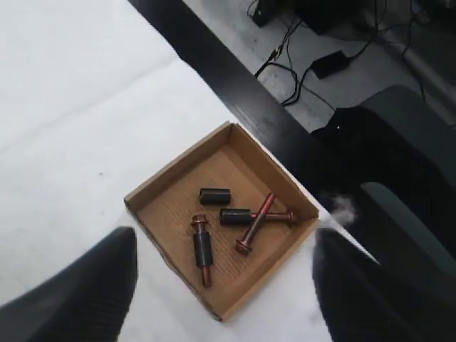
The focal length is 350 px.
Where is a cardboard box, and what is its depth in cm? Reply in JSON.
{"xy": [226, 159], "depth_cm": 44.5}
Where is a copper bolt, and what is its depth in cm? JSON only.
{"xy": [243, 245], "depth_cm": 38.8}
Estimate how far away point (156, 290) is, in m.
0.367
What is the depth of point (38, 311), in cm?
6.9
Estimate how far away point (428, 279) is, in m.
0.441
